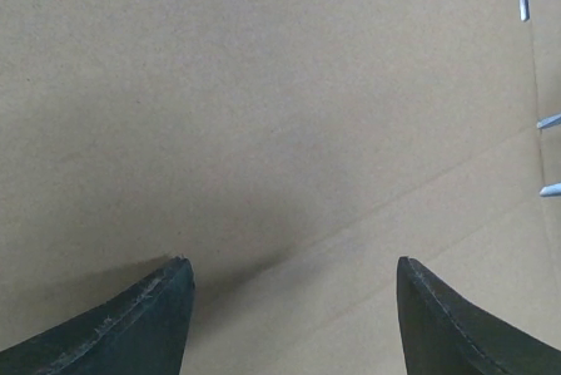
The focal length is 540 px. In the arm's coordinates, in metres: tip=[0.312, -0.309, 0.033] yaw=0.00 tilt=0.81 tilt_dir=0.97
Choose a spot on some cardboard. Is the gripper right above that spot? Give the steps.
Cardboard: at (237, 80)
Spot straight below the gripper: (261, 250)
Gap right in the image ≈ -0.007 m
Gap up in the image ≈ 0.050 m
Image right, in the arm's axes = (cos(yaw), sin(yaw)) = (cos(0.00), sin(0.00)) = (1.000, 0.000)
Image up, in the arm's axes = (-sin(yaw), cos(yaw)) = (0.000, 1.000)
Move = gap right * image right + gap up * image up = -0.007 * (1.000, 0.000) + 0.050 * (0.000, 1.000) = (-0.007, 0.050) m
Goal = tip + move = (0.312, -0.309) + (-0.007, 0.050) = (0.305, -0.259) m
Length of the move = sqrt((-0.007)^2 + 0.050^2) = 0.050 m
Lined up (within 0.02 m)? 0.050 >= 0.02, so no
